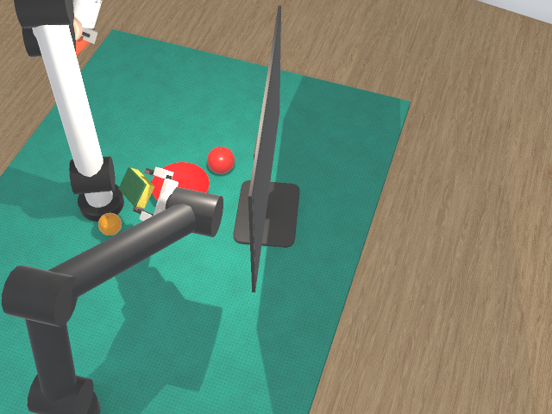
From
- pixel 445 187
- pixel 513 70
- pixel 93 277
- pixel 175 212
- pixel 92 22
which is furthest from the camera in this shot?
pixel 513 70

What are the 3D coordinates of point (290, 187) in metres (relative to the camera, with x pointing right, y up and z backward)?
(0.041, 0.056, -1.998)

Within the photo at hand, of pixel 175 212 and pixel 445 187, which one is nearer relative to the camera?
pixel 175 212

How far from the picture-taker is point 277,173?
2.041 m

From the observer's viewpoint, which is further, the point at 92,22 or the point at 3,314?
the point at 92,22

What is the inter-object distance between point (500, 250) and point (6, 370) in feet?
6.180

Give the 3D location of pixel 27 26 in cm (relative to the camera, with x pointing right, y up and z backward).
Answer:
(-53.1, 38.6, -148.0)

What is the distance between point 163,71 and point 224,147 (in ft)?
1.501

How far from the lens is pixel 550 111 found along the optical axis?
125.93 inches

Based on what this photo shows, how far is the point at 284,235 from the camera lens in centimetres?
189.7

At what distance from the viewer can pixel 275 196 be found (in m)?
1.978

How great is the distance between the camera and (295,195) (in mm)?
1981

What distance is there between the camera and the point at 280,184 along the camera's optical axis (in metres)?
2.005

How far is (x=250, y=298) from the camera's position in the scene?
1789 millimetres

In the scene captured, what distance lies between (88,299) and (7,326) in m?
0.205

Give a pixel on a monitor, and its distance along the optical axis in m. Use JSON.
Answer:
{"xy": [279, 192], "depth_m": 1.986}

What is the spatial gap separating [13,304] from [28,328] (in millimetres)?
80

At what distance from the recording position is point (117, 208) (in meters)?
1.928
